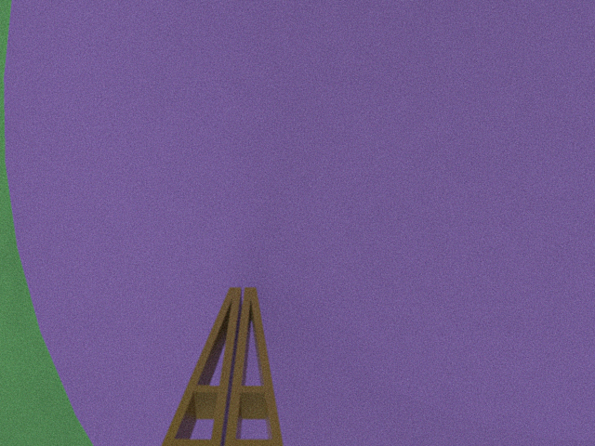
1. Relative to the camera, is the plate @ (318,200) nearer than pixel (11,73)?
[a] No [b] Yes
b
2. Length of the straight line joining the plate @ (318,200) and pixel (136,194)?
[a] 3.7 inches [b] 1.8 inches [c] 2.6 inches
b
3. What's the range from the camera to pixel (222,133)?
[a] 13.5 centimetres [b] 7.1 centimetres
a
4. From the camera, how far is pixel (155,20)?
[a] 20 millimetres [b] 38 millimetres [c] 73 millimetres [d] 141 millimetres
d
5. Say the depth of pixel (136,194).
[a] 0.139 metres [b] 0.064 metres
a
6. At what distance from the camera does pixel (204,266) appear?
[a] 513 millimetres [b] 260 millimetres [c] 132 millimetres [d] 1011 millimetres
c
